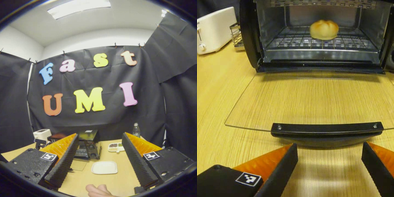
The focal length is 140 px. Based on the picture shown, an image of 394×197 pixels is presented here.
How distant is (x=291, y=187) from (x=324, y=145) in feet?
0.246

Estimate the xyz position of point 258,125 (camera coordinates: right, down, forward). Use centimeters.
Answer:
(-5.7, 4.6, 20.9)

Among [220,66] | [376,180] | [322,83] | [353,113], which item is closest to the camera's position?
[376,180]

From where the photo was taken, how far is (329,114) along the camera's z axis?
20.7cm

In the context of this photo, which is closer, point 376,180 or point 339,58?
point 376,180

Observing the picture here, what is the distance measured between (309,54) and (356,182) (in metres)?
0.267

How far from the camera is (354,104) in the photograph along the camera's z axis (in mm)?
213

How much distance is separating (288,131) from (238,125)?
3.94 inches

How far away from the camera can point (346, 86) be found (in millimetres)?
245

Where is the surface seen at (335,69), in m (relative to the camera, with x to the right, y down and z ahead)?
(0.075, -0.063, 0.259)

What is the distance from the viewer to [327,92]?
0.241 m

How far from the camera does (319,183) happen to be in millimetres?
139

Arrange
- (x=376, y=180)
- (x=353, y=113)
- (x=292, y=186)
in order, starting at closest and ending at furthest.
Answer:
(x=376, y=180)
(x=292, y=186)
(x=353, y=113)

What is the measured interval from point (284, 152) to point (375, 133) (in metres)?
0.106

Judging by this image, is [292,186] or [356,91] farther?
[356,91]

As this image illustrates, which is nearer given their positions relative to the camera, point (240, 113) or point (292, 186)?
point (292, 186)

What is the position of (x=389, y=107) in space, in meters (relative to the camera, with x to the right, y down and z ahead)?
(0.153, 0.020, 0.197)

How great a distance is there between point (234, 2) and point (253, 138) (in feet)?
2.275

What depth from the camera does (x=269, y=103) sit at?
238 millimetres

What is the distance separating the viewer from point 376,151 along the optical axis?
110mm

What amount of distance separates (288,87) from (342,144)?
5.94 inches

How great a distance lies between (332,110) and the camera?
0.694ft

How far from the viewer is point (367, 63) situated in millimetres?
240
